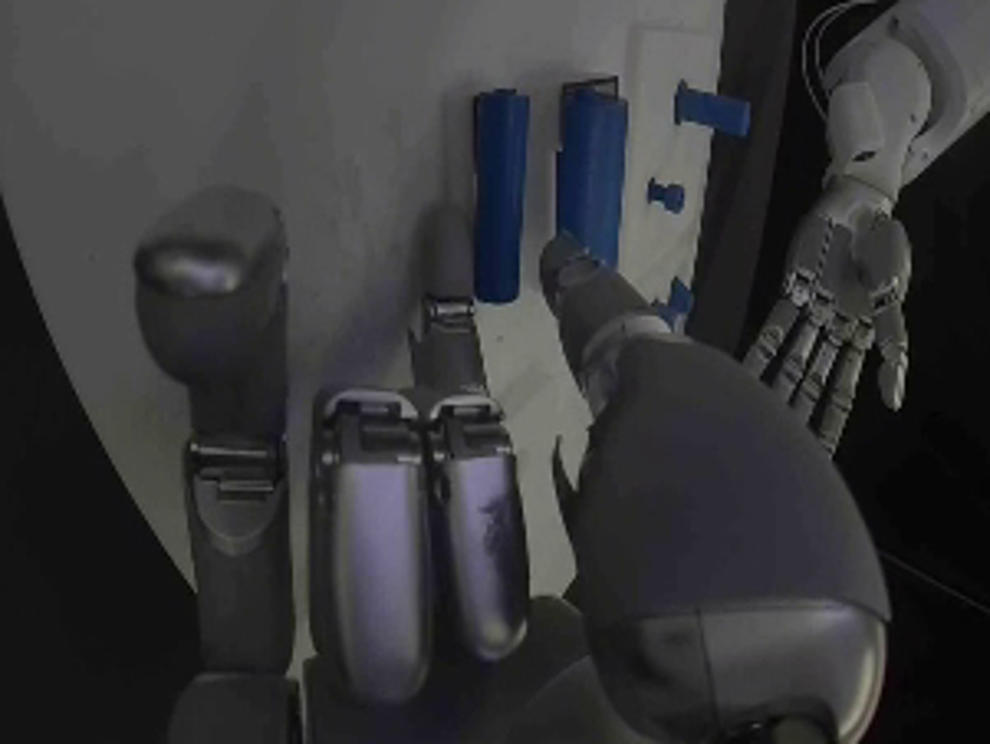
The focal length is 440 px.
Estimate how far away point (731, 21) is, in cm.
31.3
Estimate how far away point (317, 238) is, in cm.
10.7
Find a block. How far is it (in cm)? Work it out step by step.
Position in the image: (593, 186)
Endpoints: (556, 171), (622, 174)
Size in the image = √((622 − 556)² + (174 − 171)²) = 66 px
Real size ≈ 2.4 cm
Distance from the camera = focal length × real size ÷ size in the image = 440 × 2.4 ÷ 66 = 16.0 cm
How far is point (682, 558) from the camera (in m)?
0.05
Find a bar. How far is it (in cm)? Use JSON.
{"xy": [504, 186], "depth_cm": 13.0}
